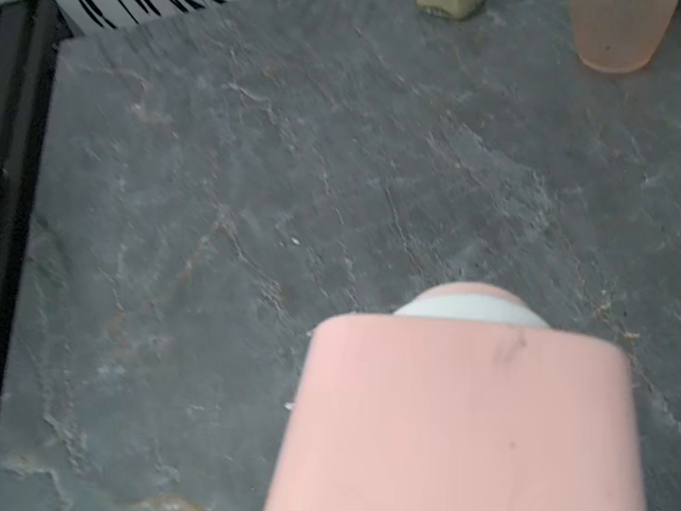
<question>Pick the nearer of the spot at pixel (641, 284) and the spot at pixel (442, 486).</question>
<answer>Looks like the spot at pixel (442, 486).</answer>
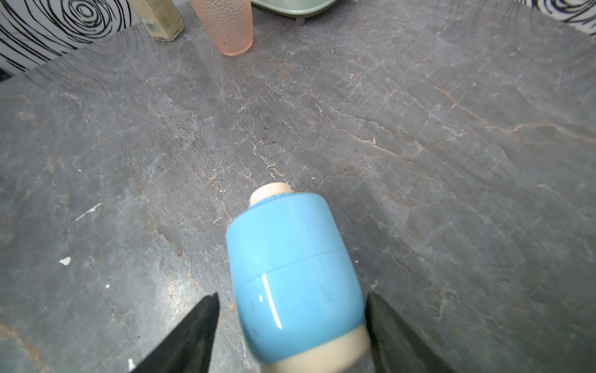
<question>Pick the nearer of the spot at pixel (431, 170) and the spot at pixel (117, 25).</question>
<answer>Looks like the spot at pixel (431, 170).</answer>
